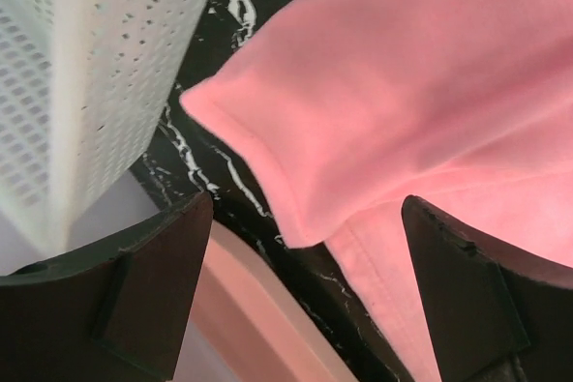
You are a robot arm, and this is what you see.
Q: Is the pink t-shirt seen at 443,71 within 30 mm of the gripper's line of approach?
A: no
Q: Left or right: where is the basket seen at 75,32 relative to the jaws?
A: left
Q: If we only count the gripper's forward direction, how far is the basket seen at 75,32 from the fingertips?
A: approx. 22 mm
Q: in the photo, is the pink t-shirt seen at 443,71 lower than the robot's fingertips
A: no
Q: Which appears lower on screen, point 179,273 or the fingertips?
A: point 179,273
